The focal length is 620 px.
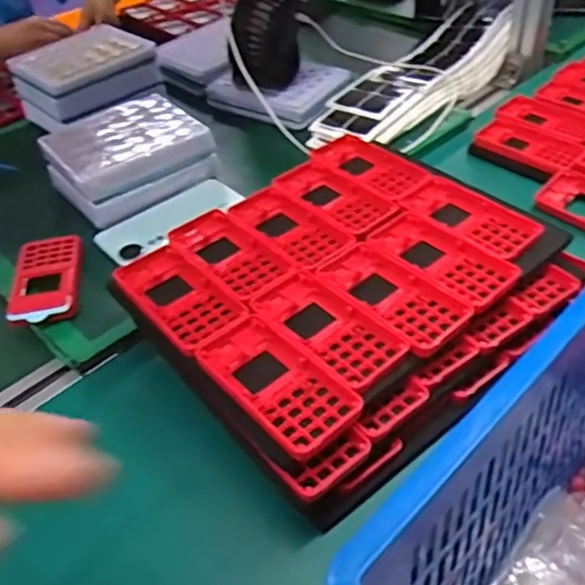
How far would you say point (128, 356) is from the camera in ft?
1.89

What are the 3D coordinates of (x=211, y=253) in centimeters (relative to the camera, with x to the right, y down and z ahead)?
(-7.6, -3.7, 58.4)

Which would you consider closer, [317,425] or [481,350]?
[317,425]

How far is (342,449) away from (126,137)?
1.484 feet

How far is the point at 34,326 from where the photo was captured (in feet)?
1.92

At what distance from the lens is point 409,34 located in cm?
124.2

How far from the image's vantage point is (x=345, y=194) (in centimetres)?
62.8

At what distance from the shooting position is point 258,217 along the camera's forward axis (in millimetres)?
613

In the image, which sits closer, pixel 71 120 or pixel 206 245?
pixel 206 245

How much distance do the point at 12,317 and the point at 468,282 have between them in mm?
408

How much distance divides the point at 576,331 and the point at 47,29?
86.4 centimetres

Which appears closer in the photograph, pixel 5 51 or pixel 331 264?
pixel 331 264

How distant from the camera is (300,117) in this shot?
2.697 ft

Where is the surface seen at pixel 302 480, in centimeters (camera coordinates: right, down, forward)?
(0.7, 13.0, 43.6)

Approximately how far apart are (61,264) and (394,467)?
39.4 centimetres

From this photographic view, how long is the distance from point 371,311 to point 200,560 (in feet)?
0.73

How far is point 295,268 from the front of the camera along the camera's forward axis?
532mm

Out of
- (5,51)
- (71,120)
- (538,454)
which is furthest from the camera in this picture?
(5,51)

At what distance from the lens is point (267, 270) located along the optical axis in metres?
0.55

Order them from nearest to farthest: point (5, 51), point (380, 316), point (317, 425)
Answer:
point (317, 425) < point (380, 316) < point (5, 51)

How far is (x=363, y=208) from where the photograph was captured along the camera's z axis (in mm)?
612

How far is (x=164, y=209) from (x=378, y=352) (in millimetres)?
357

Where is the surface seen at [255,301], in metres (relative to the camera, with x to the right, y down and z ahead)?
(-0.030, 0.007, 0.514)
